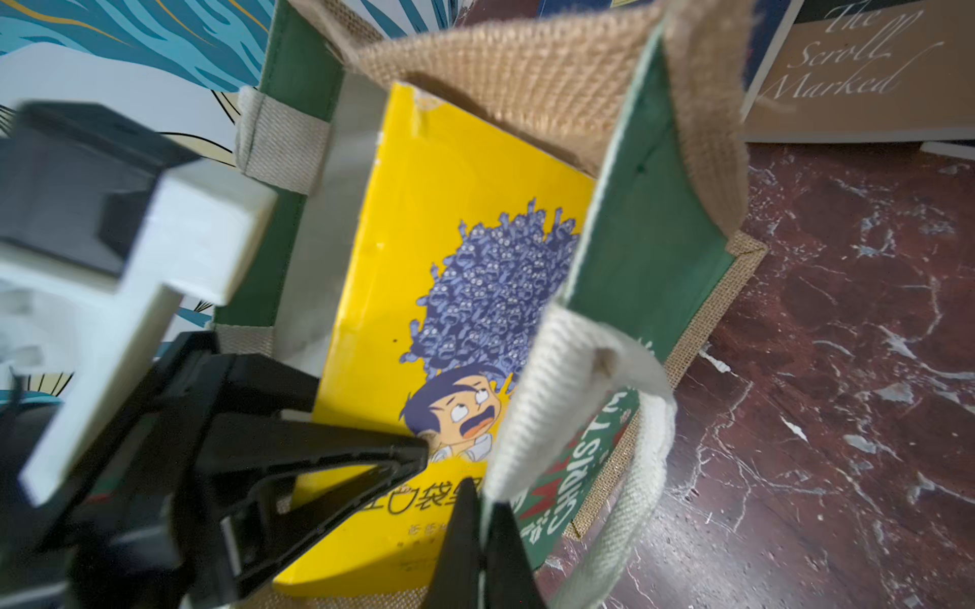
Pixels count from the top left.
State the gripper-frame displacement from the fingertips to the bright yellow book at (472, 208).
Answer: 0.3 cm to the left / 6.4 cm up / 4.6 cm forward.
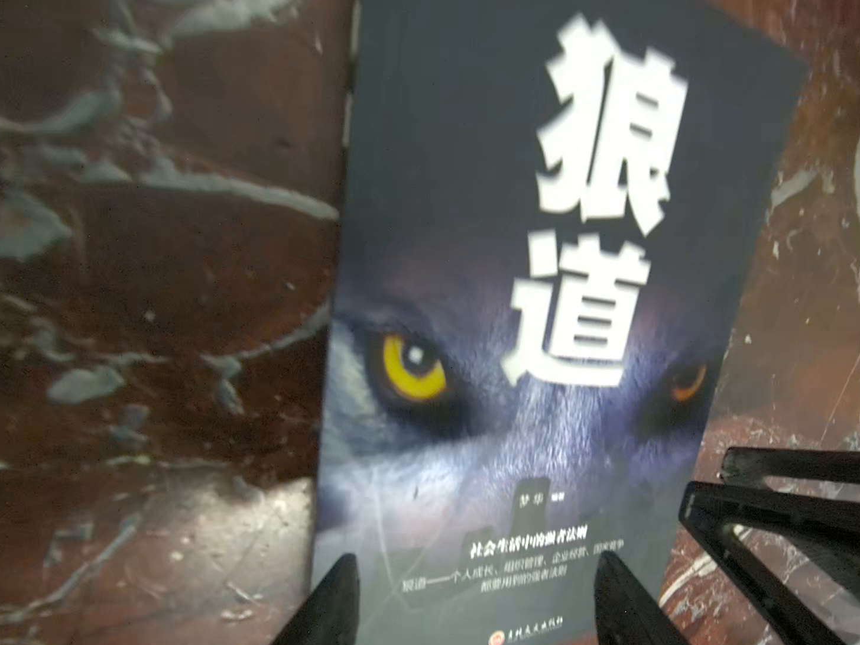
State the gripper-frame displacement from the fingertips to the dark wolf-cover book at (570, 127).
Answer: 2.6 cm to the right / 8.9 cm up / 6.1 cm forward.
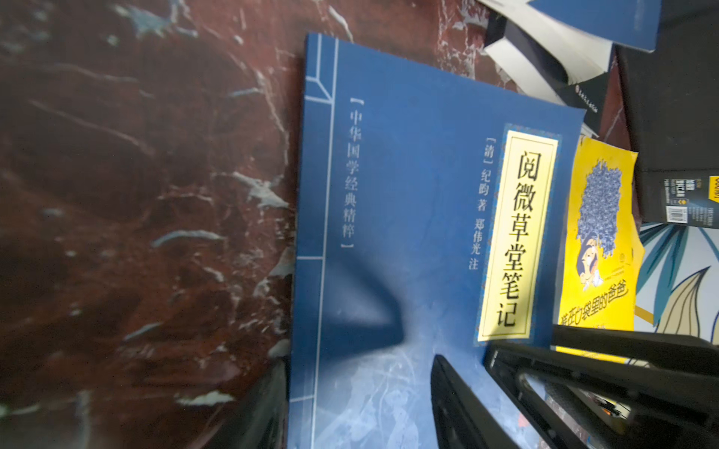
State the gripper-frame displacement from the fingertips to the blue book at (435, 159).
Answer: 3.0 cm to the right / 6.4 cm up / 3.7 cm forward.
